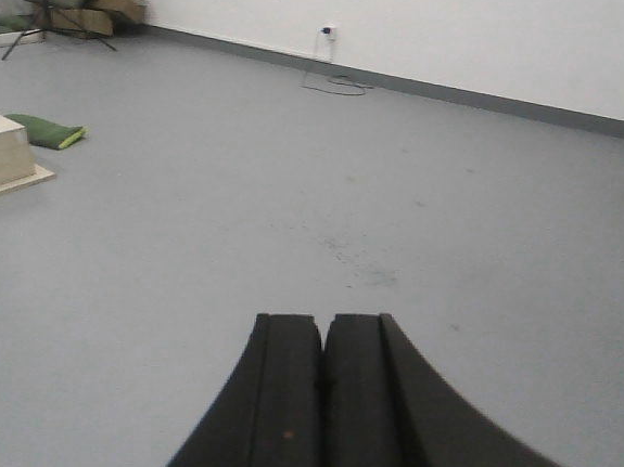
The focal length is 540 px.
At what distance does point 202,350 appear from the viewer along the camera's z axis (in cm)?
141.4

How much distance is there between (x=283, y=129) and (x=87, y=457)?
2.06 metres

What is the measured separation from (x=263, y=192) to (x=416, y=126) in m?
1.18

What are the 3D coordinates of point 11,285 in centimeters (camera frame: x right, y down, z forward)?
(-89.1, 15.3, 163.6)

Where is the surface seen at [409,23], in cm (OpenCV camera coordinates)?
(62.4, -134.8, 337.5)

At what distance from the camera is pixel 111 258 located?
1774 mm

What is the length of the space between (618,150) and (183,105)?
2415mm

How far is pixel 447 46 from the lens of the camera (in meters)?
3.28

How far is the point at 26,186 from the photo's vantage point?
220.3cm

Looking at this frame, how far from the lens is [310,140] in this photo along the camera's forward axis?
276.2cm

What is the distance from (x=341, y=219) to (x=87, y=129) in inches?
61.91

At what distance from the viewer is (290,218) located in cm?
203.2

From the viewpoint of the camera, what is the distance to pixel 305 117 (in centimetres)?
308.8

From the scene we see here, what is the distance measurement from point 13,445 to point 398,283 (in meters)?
1.07

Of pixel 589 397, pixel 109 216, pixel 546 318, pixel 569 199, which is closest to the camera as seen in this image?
pixel 589 397

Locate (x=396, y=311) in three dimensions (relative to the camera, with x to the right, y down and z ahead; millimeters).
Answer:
(242, 223, 1538)

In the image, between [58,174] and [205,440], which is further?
[58,174]

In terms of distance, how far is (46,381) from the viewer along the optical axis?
4.308 feet

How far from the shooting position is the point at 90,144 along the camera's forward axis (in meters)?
2.63

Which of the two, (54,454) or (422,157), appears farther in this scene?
(422,157)

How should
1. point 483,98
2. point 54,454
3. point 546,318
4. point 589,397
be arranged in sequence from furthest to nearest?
1. point 483,98
2. point 546,318
3. point 589,397
4. point 54,454

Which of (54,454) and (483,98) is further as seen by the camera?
(483,98)

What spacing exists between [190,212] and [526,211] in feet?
4.33
